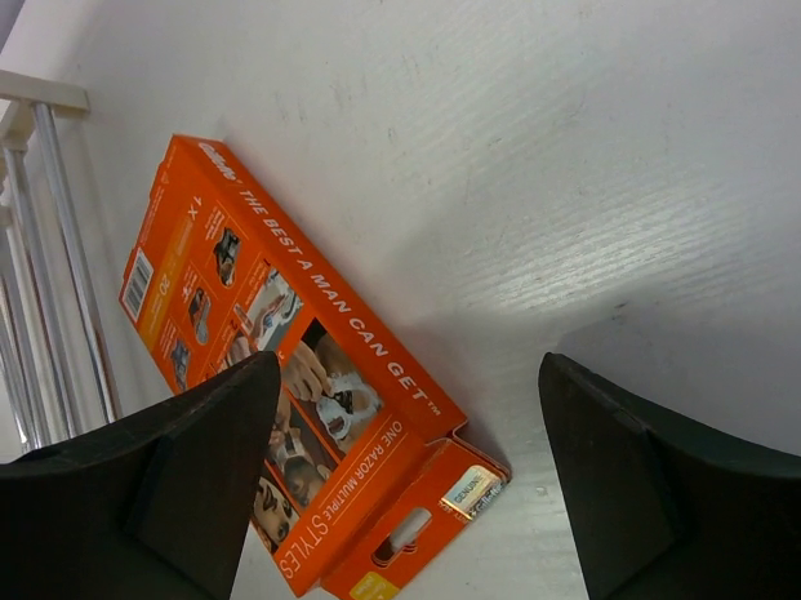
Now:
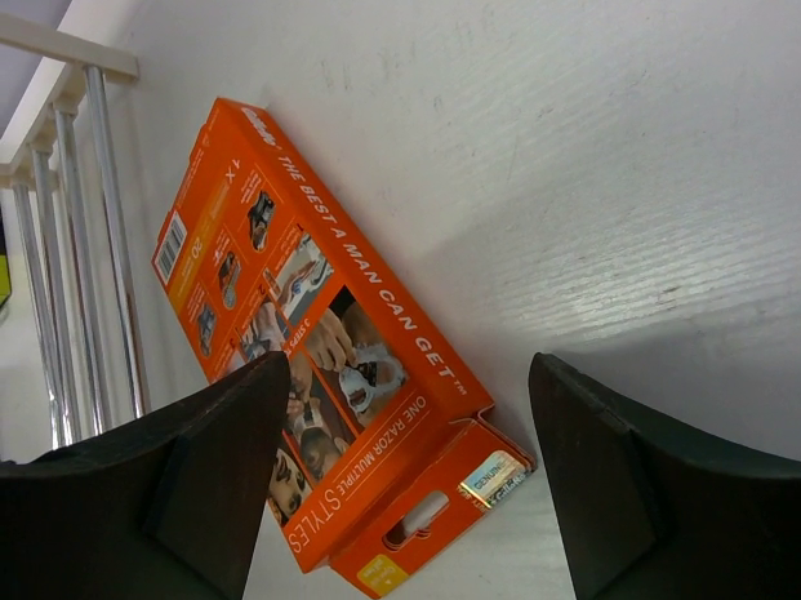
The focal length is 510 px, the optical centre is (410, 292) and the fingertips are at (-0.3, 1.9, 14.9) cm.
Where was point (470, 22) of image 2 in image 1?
[416, 56]
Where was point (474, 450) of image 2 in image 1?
[451, 467]
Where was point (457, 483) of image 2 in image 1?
[438, 498]
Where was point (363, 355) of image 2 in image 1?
[338, 384]
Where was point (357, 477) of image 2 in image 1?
[342, 502]
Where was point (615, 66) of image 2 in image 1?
[555, 97]
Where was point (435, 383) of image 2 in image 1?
[409, 407]
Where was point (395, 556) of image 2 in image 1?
[385, 572]
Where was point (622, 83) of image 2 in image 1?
[562, 113]
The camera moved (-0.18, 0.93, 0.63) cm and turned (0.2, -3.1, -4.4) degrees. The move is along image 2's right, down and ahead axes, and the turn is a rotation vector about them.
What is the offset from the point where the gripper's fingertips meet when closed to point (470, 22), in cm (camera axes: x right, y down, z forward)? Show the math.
In image 1: (416, 56)
Lens distortion: small
Corrected for the turn = (416, 56) rotated by (-0.2, 3.1, 4.4) degrees = (462, 60)
Parallax in y = 60 − 22 = 38 px
Pixels from centre = 60 − 292 = -232 px
Depth = (focal length × move down − pixels from centre × move ahead) / parallax = (510 × 0.93 − (-232) × 0.63) / 38 = (474.3 − (-146.16)) / 38 = 620.46 / 38 = 16.3 cm
Right of the camera = (x − centre x) × depth / focal length = (470 − 410) × 16.3 / 510 = 1.9 cm
Down from the camera = (y − centre y) × depth / focal length = (22 − 292) × 16.3 / 510 = -8.6 cm
Offset = (right, down, depth) − fingertips = (1.9, -8.6, 16.3) − (-0.3, 1.9, 14.9) = (2.2, -10.5, 1.4) cm
Would the fingertips close on that exact spot? no
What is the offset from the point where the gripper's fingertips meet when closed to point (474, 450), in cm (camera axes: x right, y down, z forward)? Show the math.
In image 1: (451, 467)
Lens distortion: small
Corrected for the turn = (451, 467) rotated by (-0.2, 3.1, 4.4) degrees = (465, 474)
Parallax in y = 474 − 450 = 24 px
Pixels from centre = 474 − 292 = 182 px
Depth = (focal length × move down − pixels from centre × move ahead) / parallax = (510 × 0.93 − 182 × 0.63) / 24 = (474.3 − 114.66) / 24 = 359.64 / 24 = 15.0 cm
Right of the camera = (x − centre x) × depth / focal length = (474 − 410) × 15.0 / 510 = 1.9 cm
Down from the camera = (y − centre y) × depth / focal length = (450 − 292) × 15.0 / 510 = 4.6 cm
Offset = (right, down, depth) − fingertips = (1.9, 4.6, 15.0) − (-0.3, 1.9, 14.9) = (2.2, 2.7, 0.1) cm
Would the fingertips close on that exact spot? no
